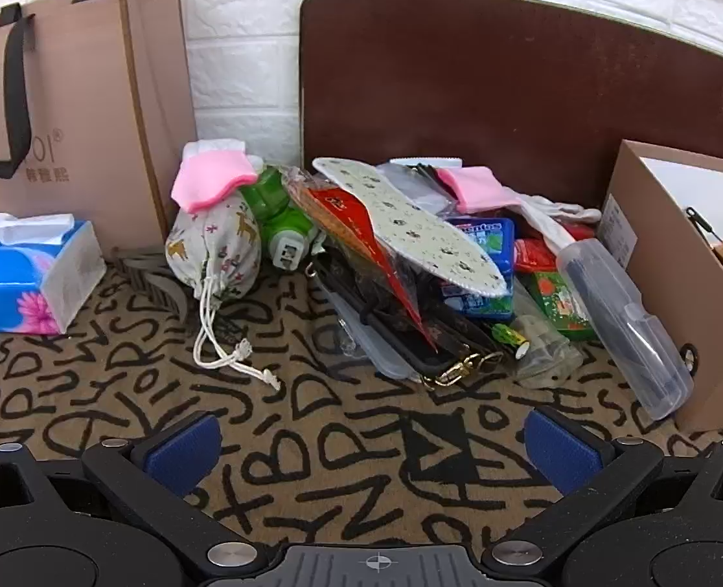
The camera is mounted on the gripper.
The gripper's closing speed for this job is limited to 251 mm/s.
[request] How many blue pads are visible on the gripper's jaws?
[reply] Two blue pads
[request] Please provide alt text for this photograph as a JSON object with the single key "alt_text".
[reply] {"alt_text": "A gripper faces a cluttered pile of household items on a brown cloth printed with black letters, with a paper bag and a tissue pack on the left and an open box on the right."}
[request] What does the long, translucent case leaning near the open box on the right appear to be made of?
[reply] It appears to be made of clear plastic.
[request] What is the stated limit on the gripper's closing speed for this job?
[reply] 251 mm/s
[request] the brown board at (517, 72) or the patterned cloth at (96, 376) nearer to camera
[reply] That would be the patterned cloth.
